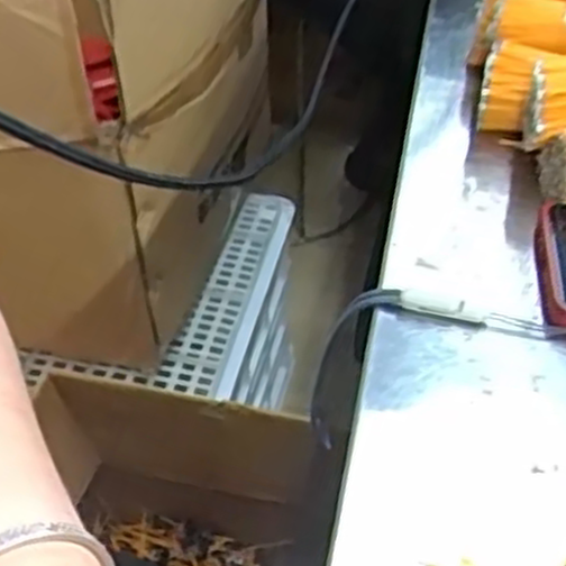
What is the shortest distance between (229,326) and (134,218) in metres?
0.242

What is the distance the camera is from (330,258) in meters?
1.494

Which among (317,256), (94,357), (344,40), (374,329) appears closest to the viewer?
(374,329)

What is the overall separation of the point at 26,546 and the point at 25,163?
57.8cm

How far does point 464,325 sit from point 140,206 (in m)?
0.472

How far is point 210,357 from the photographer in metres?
0.955

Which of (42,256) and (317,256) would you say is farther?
(317,256)

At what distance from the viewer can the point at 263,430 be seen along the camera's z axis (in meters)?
0.806

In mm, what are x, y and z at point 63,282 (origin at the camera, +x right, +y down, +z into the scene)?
(-216, 0, 855)

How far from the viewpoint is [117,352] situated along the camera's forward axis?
916 millimetres

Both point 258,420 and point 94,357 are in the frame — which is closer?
point 258,420

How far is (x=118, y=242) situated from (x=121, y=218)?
1.13 inches

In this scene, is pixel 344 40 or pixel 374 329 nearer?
pixel 374 329

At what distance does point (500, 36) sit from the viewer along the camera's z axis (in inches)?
18.49

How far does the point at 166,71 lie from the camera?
2.389 feet

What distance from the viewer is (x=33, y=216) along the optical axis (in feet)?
2.636

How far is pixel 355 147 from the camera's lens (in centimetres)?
160.8

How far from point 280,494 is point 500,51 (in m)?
0.512

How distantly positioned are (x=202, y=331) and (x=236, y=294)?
0.073m

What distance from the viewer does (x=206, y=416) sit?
81.4 cm

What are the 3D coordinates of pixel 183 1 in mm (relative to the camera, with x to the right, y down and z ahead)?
(-78, -217, 710)

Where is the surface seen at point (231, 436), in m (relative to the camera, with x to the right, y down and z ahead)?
(-0.049, 0.146, 0.820)

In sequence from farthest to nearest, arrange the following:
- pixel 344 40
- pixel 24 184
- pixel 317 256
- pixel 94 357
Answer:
pixel 317 256
pixel 344 40
pixel 94 357
pixel 24 184
